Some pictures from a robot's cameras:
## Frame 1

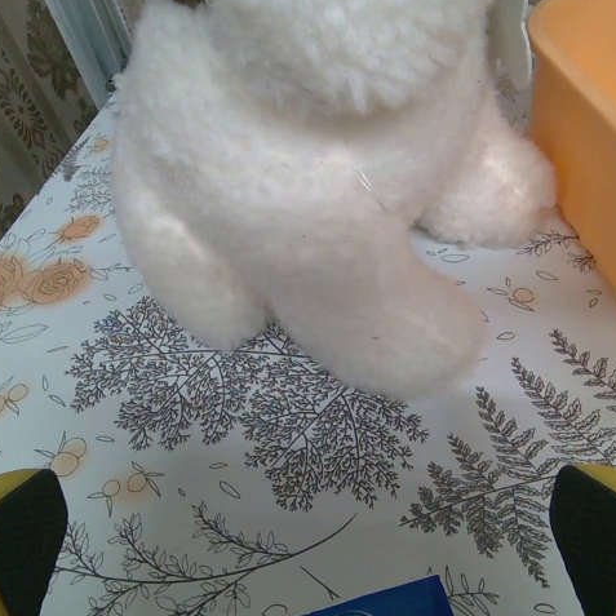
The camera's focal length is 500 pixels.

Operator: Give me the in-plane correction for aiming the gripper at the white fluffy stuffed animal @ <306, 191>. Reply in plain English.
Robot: To center the white fluffy stuffed animal @ <306, 191> on the tool axis, the gripper moves 1 millimetre to the right and 43 millimetres up.
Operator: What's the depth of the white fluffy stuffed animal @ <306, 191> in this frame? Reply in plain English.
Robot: The z-distance from the camera to the white fluffy stuffed animal @ <306, 191> is 124 millimetres.
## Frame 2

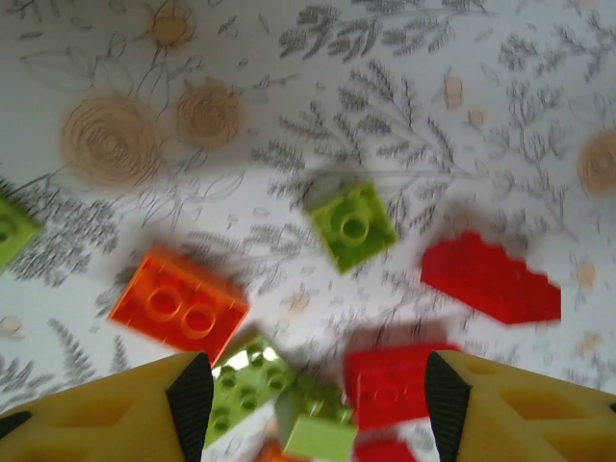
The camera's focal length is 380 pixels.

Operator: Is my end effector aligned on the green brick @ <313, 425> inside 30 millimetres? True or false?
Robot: false
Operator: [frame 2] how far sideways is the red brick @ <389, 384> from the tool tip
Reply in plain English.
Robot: For the fingers to line up with the red brick @ <389, 384>, the hand should shift 37 millimetres to the right.
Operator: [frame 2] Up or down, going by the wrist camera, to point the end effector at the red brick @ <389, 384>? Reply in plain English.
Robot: Judging by the wrist camera, the tool tip reaches alignment with the red brick @ <389, 384> by moving down.
